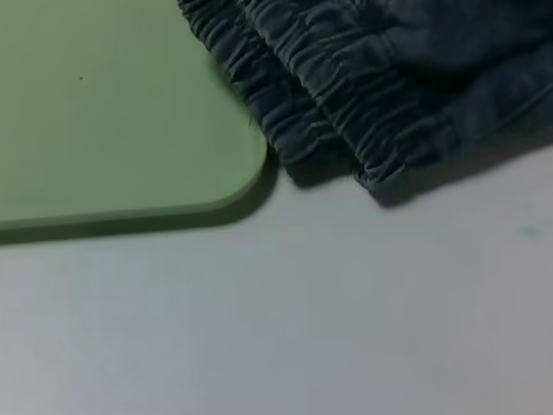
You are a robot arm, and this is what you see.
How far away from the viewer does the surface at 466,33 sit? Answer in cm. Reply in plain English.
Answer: The photo places the surface at 466,33 at a depth of 37.8 cm.
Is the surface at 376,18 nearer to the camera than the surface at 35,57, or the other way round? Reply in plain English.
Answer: Between the surface at 35,57 and the surface at 376,18, the lens is nearest to the surface at 376,18.
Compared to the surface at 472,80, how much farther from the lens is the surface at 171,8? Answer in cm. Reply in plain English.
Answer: Compared with the surface at 472,80, the surface at 171,8 is farther from the lens by 6.5 cm.
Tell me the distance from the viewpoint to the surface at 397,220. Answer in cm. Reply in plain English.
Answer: Measured from the camera, the surface at 397,220 is 40.0 cm away.
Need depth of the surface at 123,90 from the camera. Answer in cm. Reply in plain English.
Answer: By my estimate, the surface at 123,90 is 42.4 cm from the camera.
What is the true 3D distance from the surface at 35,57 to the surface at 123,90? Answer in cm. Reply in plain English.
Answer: In the real scene, the surface at 35,57 and the surface at 123,90 are separated by 4.7 cm, point to point.
